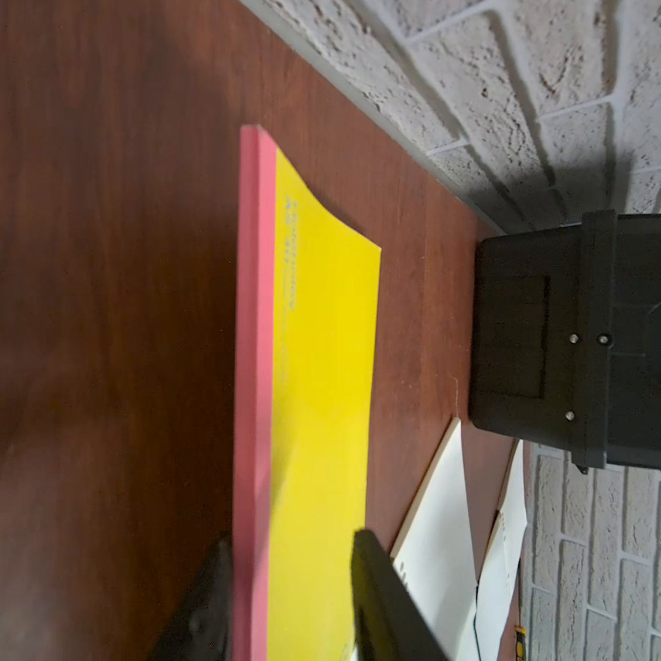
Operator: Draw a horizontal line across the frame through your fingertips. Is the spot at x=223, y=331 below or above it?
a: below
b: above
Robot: b: above
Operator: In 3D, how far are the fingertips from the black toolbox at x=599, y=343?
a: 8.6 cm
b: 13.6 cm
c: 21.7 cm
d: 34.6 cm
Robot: d: 34.6 cm
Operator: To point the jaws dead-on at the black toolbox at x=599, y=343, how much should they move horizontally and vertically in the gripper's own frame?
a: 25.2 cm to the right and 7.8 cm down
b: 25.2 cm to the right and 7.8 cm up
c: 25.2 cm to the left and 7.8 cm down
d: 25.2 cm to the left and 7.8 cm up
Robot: a: 25.2 cm to the right and 7.8 cm down
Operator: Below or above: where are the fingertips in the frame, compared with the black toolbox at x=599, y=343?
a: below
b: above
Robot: a: below
